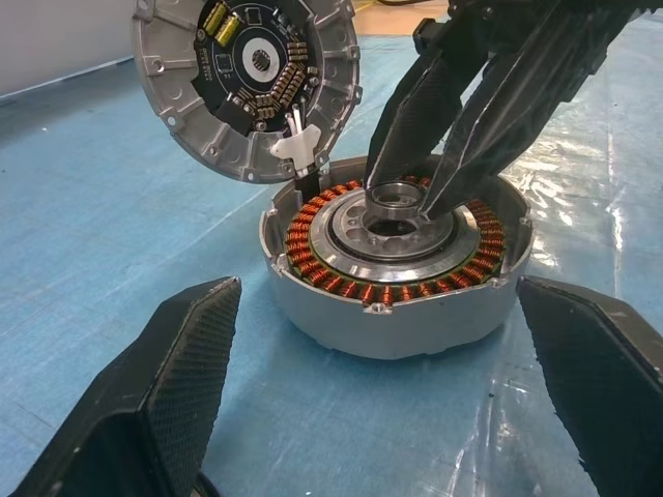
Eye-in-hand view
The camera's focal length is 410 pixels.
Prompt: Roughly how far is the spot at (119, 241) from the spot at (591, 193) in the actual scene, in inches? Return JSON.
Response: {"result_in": 9.8}

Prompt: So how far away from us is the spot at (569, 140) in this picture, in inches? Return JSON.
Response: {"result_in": 10.4}

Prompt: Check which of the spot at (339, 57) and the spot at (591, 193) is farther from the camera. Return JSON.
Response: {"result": "spot at (591, 193)"}

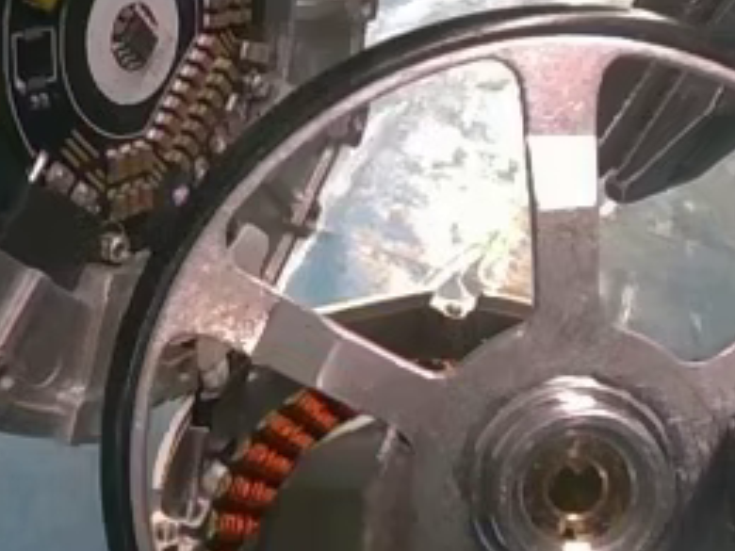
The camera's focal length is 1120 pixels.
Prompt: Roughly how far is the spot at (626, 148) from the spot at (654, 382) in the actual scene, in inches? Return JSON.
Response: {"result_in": 2.9}

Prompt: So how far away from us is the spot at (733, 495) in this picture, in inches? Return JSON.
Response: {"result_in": 3.6}

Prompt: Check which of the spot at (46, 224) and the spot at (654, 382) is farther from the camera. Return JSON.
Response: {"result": "spot at (46, 224)"}

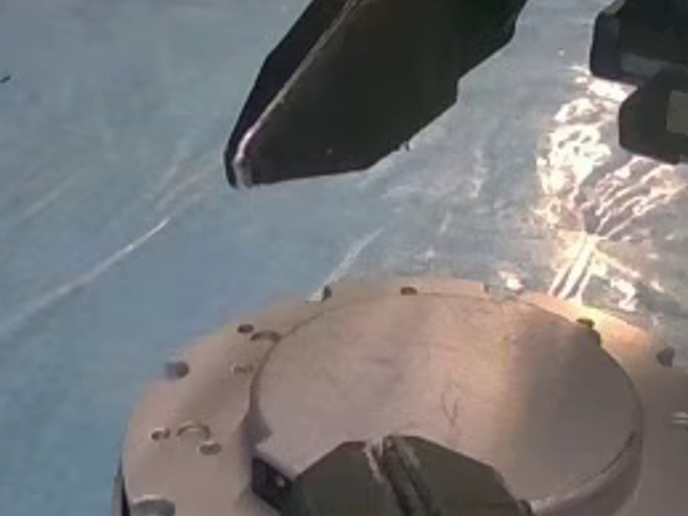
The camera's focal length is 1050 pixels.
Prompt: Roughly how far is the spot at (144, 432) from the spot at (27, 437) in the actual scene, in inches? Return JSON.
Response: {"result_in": 2.9}

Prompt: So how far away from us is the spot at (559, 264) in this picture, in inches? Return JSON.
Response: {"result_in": 12.0}

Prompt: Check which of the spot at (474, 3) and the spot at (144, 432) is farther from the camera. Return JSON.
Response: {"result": "spot at (474, 3)"}

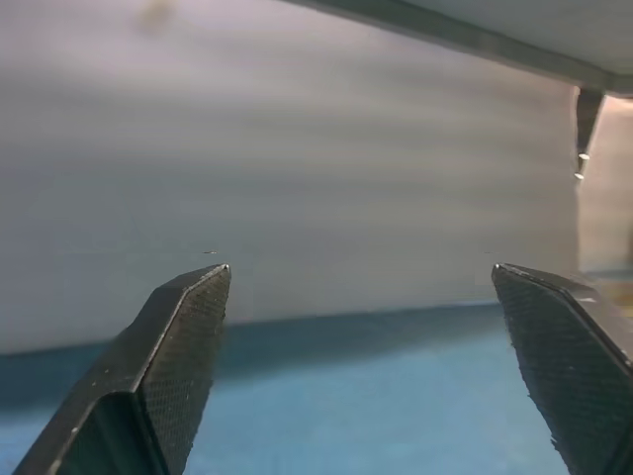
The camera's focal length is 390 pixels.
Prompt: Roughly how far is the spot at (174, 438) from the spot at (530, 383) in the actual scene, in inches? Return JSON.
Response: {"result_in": 3.0}

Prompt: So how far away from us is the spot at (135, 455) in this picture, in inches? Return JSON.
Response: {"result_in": 2.5}

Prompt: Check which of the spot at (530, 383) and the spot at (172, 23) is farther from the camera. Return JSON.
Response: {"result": "spot at (172, 23)"}

